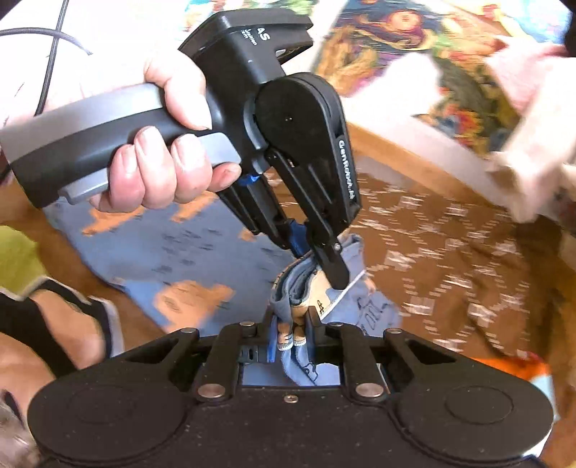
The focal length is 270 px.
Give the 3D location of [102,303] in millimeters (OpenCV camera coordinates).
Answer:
(-155, 45, 176)

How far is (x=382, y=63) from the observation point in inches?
20.47

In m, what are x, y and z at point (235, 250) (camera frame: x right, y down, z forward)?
(-0.065, 0.003, 0.307)

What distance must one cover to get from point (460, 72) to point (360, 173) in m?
0.386

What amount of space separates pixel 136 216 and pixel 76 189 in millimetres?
233

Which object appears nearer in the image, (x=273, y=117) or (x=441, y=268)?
(x=273, y=117)

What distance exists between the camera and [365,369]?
0.205ft

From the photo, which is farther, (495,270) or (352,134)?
(352,134)

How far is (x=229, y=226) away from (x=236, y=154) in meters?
0.209

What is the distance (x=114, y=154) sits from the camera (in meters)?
0.085

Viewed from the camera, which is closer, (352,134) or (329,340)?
(329,340)

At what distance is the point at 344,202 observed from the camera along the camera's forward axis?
5.01 inches

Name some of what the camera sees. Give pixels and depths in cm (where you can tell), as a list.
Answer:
- black cable (55, 40)
- colourful floral fabric (432, 43): 45.0 cm

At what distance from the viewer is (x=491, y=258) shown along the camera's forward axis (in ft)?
1.101

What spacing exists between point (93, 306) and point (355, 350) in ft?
0.676

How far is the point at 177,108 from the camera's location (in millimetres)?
93

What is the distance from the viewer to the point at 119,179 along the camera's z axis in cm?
8.8

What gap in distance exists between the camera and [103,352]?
0.482 feet
